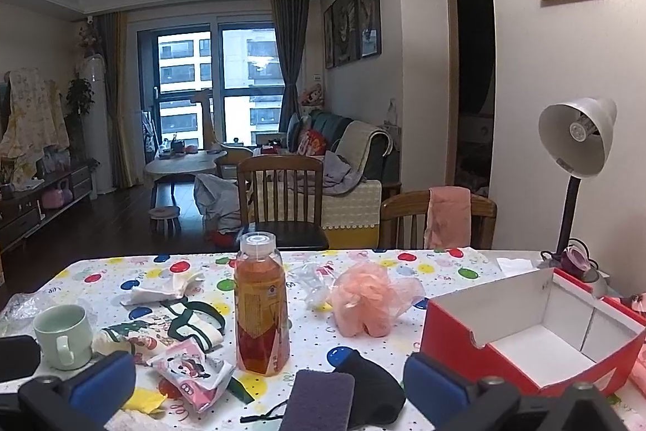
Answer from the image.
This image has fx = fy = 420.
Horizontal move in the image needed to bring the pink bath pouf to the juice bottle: left.
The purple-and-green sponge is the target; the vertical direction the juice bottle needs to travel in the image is down.
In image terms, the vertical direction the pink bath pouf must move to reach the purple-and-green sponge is down.
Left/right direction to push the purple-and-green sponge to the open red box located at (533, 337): right.
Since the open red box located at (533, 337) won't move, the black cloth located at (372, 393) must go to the right in the image to meet it.
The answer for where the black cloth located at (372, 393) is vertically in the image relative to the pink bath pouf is down.
